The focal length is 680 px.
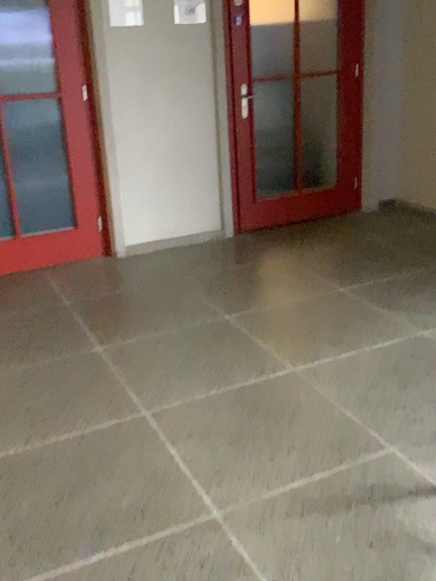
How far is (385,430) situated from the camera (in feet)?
8.39

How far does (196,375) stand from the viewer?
9.96 ft

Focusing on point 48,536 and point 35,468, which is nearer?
point 48,536

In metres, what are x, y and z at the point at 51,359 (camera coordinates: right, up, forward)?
(-0.78, -0.32, 3.27)

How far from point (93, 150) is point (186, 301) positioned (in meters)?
1.31

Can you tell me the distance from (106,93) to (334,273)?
6.03ft

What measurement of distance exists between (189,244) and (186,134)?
0.76m

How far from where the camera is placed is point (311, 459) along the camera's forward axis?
2420 mm

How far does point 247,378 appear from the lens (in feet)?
9.77

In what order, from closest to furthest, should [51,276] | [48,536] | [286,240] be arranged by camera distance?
[48,536]
[51,276]
[286,240]

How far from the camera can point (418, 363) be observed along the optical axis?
304cm

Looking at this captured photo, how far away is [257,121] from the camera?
491 centimetres

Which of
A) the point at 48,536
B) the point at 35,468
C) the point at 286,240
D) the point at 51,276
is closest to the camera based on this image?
the point at 48,536

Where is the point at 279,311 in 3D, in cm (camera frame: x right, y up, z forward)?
(33, -11, 363)

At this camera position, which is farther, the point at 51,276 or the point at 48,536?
the point at 51,276

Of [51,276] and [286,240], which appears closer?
[51,276]

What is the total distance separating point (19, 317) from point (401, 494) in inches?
91.3

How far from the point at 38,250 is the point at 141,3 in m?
1.72

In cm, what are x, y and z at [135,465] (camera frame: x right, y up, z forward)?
(-29, -61, 245)

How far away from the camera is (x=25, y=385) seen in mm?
3043

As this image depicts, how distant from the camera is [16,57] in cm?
404

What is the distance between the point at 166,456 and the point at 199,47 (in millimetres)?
2960

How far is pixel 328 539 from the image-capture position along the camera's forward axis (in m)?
2.05
